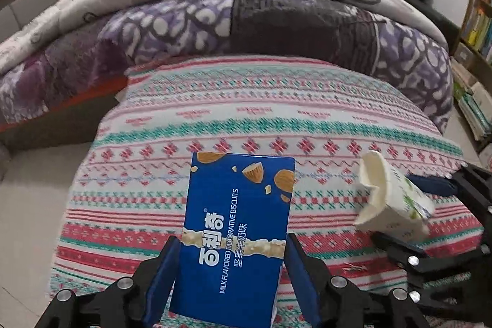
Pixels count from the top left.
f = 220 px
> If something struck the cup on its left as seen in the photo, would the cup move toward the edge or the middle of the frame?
the edge
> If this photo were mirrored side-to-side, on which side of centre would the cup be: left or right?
left
